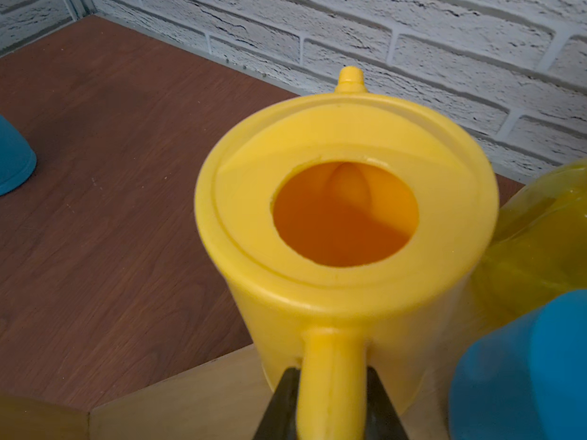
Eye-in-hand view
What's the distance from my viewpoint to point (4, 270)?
Approx. 34.6 centimeters
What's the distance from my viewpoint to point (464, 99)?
Approx. 39.8 centimeters
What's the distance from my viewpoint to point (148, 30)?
Approx. 63.6 centimeters
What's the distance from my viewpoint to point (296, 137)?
Approx. 11.7 centimeters
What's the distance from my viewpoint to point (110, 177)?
Approx. 40.9 centimeters
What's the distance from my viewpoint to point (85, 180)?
Approx. 40.6 centimeters
